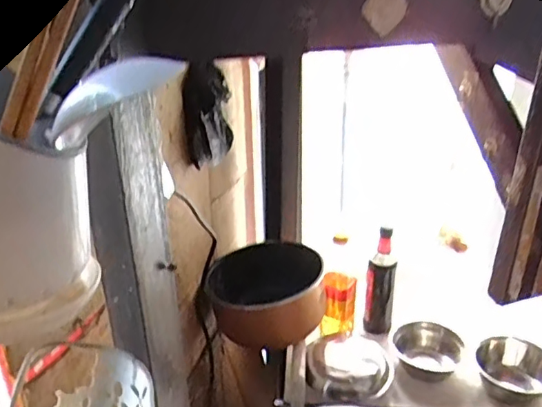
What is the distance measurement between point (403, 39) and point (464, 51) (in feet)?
0.700

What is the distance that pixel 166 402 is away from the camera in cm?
64.2

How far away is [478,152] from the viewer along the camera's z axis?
95.3 centimetres

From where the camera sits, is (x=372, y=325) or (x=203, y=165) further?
(x=372, y=325)

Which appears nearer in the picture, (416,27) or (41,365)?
(41,365)

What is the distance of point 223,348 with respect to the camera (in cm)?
110.2

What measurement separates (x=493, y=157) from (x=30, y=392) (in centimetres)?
76.7

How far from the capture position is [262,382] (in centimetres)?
124.0

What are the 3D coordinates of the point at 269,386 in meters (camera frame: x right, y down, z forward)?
(-0.002, 0.417, 1.268)

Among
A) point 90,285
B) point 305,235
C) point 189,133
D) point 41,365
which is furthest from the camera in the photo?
point 305,235

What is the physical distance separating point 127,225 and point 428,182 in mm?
771

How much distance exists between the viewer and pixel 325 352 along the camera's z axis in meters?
1.051

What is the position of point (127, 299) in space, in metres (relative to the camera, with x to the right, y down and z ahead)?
(-0.136, 0.090, 0.527)

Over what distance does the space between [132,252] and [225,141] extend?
0.476 m

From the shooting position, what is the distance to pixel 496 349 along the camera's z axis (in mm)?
1069

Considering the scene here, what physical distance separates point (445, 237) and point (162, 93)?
59.4 cm

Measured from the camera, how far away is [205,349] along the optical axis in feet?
3.349

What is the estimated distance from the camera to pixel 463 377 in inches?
41.20

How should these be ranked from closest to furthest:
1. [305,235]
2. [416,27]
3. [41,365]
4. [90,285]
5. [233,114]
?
[90,285], [41,365], [416,27], [233,114], [305,235]

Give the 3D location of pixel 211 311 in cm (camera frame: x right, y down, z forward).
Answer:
(-10.8, 19.6, 100.8)

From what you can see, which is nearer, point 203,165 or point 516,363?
point 203,165

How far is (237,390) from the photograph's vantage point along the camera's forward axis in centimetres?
111.1

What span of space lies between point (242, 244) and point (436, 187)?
0.415m
